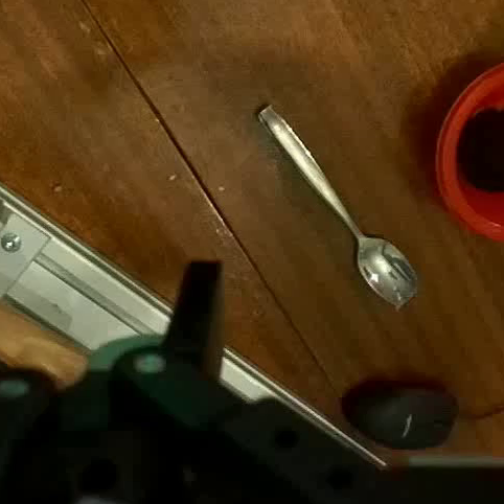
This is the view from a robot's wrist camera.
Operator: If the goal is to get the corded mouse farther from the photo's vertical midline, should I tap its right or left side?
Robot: Left
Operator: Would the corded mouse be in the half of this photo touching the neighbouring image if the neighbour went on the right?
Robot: Yes
